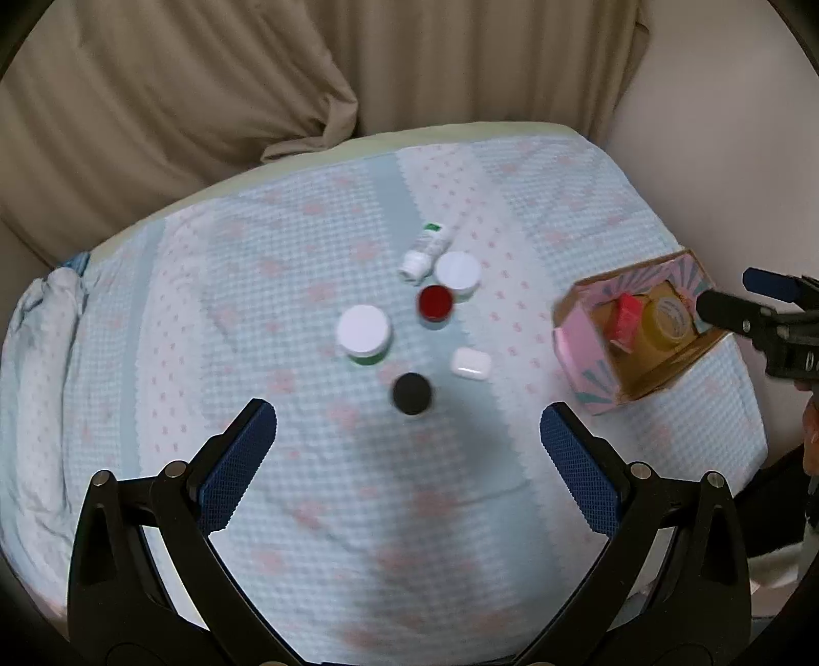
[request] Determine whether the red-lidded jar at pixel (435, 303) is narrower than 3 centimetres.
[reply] nope
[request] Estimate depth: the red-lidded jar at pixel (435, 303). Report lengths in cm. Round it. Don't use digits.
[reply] forty-three centimetres
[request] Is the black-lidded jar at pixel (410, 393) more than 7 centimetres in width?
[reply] nope
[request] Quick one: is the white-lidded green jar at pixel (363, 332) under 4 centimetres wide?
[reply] nope
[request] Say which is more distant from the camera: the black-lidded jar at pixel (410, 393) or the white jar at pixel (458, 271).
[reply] the white jar
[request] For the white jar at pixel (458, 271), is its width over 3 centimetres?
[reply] yep
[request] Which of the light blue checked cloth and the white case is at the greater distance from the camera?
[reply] the white case
